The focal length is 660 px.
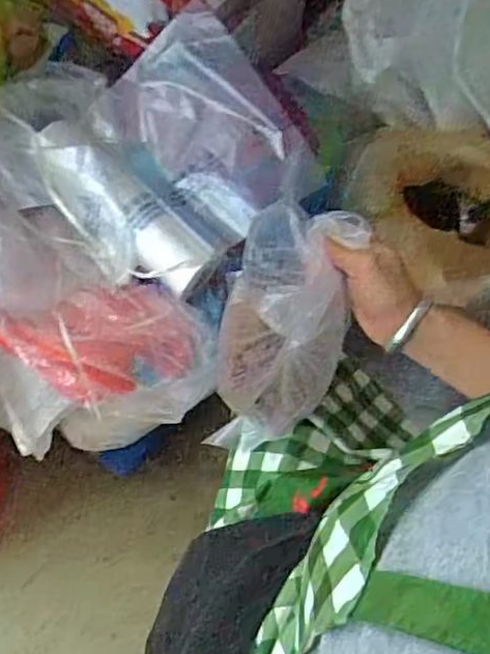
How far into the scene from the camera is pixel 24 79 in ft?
2.635

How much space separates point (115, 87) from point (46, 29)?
122 millimetres

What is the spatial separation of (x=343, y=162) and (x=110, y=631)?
0.852 metres

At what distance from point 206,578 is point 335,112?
1.947 feet

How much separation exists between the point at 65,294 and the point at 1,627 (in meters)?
0.684

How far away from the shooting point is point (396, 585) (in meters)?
0.256

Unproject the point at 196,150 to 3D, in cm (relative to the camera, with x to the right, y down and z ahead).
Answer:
(-5.8, -20.6, 78.3)

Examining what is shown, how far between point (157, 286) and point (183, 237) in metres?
0.064

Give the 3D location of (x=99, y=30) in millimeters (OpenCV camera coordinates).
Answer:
(-181, -367, 832)

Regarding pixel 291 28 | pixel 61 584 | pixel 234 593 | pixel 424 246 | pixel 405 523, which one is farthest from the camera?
pixel 61 584

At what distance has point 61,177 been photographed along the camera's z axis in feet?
2.544

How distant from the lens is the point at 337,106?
33.52 inches

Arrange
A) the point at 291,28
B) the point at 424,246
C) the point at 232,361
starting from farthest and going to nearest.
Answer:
the point at 291,28, the point at 424,246, the point at 232,361

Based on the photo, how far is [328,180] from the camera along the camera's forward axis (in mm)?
805

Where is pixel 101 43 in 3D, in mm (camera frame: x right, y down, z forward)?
(-184, -361, 852)

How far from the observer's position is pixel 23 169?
78.4 cm

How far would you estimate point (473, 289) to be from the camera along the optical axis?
842mm

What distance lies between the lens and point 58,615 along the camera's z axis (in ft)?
3.652

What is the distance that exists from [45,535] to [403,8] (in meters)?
0.990

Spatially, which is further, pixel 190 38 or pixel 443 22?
pixel 443 22

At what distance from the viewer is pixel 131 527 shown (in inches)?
44.74

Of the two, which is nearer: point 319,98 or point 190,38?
point 190,38

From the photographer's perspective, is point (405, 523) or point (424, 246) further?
point (424, 246)
